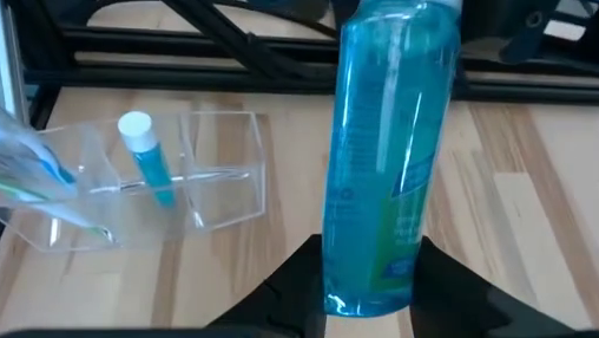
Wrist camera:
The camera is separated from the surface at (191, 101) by 42 cm.
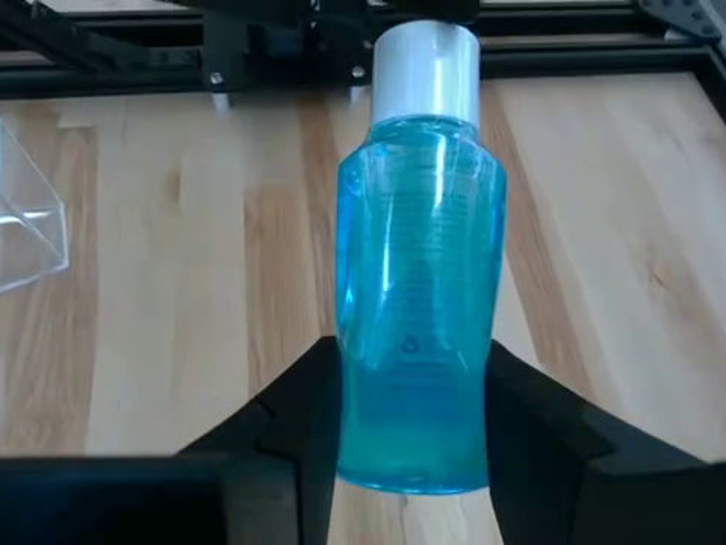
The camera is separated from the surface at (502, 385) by 8 cm.
